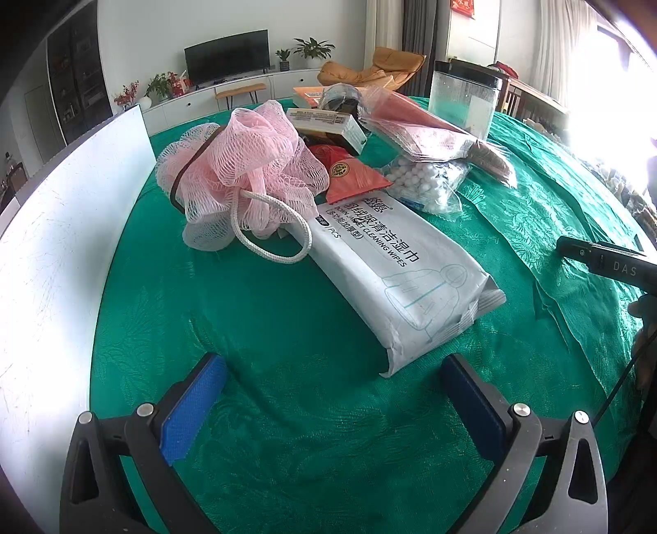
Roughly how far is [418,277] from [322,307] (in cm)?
5.1

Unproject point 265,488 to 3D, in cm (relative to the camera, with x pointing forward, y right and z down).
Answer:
(7.5, -2.7, 8.5)

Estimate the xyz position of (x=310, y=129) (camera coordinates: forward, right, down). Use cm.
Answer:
(19.8, -2.0, -13.7)

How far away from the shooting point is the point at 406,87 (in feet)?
6.383

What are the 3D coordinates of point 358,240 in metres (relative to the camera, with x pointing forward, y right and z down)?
(0.135, 0.014, -0.022)

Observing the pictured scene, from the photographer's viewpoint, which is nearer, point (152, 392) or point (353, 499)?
point (353, 499)

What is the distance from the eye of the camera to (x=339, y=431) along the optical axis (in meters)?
0.092

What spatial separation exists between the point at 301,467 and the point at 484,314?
0.123m

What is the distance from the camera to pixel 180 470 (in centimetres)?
7.5

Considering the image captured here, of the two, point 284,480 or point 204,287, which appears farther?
point 204,287

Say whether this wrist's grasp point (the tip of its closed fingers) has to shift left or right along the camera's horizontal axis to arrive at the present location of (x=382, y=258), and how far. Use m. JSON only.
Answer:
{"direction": "right", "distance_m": 0.026}

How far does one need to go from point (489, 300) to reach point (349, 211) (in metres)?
0.099

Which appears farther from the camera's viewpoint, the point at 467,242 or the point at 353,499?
the point at 467,242

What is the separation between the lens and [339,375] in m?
0.108

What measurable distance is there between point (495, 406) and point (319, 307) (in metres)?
0.094

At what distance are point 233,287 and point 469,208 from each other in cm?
19.3

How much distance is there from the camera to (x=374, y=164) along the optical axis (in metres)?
0.229

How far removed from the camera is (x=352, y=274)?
118mm

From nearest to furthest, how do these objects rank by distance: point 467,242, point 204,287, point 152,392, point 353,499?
point 353,499, point 152,392, point 204,287, point 467,242

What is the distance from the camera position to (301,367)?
0.110m

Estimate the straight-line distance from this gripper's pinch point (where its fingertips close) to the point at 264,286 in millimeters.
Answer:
50

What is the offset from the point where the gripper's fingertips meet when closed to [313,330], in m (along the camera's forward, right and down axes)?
(-0.009, -0.009, -0.011)

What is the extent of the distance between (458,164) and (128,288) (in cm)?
28.3

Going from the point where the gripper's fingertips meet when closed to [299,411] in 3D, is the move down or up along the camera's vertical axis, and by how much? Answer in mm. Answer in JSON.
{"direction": "down", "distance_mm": 21}

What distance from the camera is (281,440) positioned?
89 millimetres

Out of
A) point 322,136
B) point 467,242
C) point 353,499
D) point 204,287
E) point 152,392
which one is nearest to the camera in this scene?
point 353,499

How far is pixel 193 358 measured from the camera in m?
0.110
